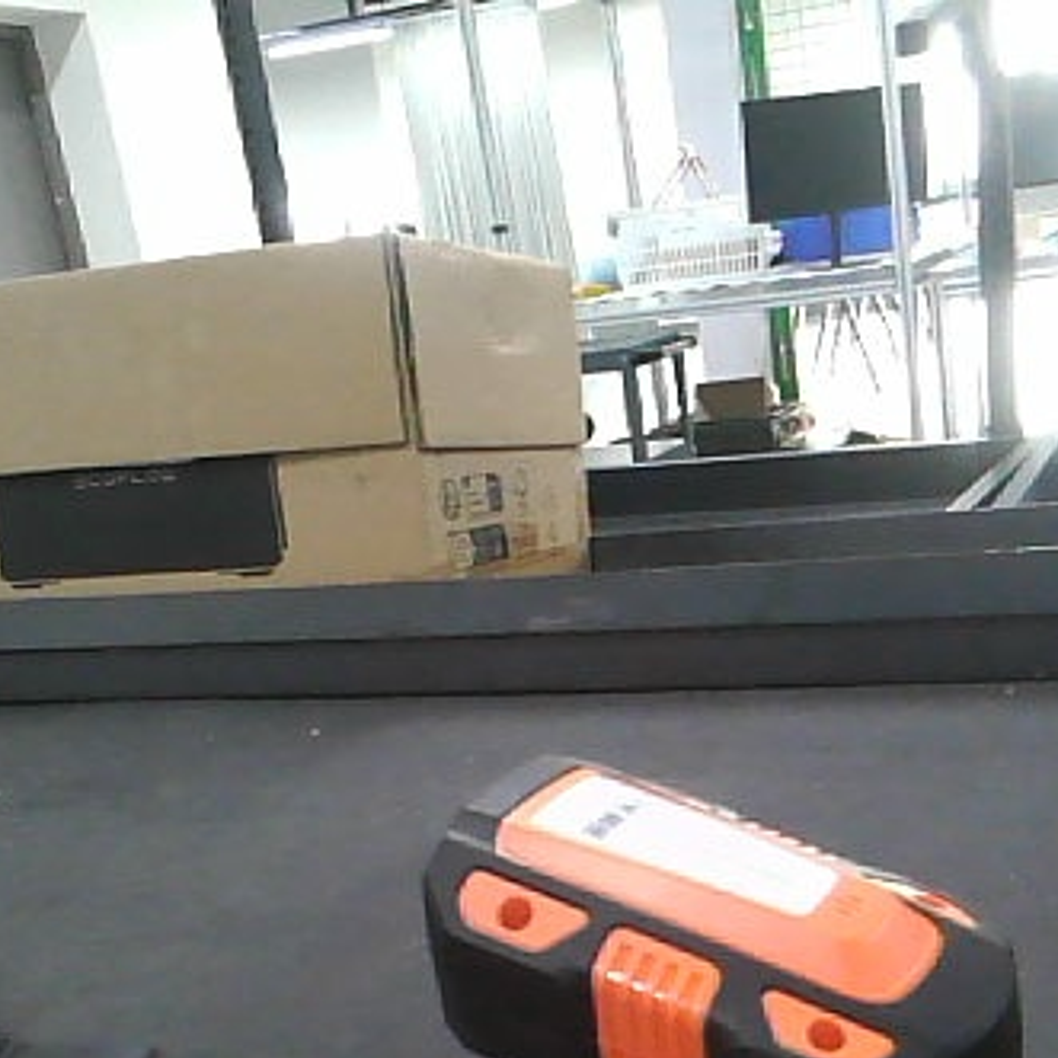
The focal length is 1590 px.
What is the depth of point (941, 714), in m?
0.876
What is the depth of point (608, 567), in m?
1.256
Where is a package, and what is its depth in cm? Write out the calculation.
Position in the image: (340, 413)
Opposite edges: (200, 260), (217, 588)
Apparent size = sqrt((217 - 200)**2 + (588 - 260)**2) = 328 px
Actual size ~ 21.9 cm
Distance from the camera = focal length * actual size / apparent size = 1590 * 21.9 / 328 = 106.2 cm
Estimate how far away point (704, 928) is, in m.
0.275
